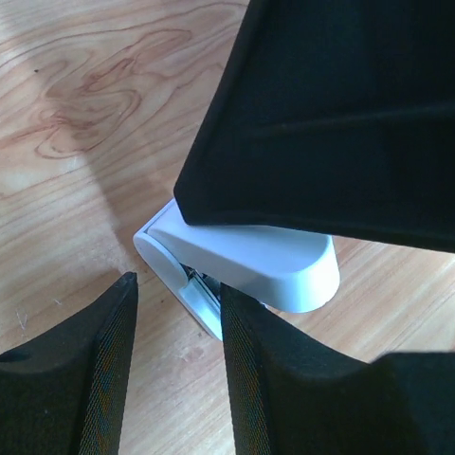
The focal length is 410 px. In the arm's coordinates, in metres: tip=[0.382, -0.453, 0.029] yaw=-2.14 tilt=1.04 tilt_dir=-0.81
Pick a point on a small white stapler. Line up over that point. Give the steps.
Small white stapler: pixel (273, 263)
Where the gripper would land: (176, 282)
Gap right in the picture: about 0.005 m
Gap up in the picture: about 0.005 m
Picture right, in the arm's axes = (cos(yaw), sin(yaw)) = (cos(-2.14), sin(-2.14)) = (-0.539, -0.842)
Picture up, in the arm's axes = (-sin(yaw), cos(yaw)) = (0.842, -0.539)
Move = gap right * picture right + gap up * picture up = 0.005 * (-0.539, -0.842) + 0.005 * (0.842, -0.539) = (0.002, -0.007) m
New position = tip + move = (0.382, -0.453) + (0.002, -0.007) = (0.384, -0.460) m
Length of the move = sqrt(0.002^2 + (-0.007)^2) = 0.007 m
Lined up before moving (within 0.02 m)? 0.007 < 0.02, so yes
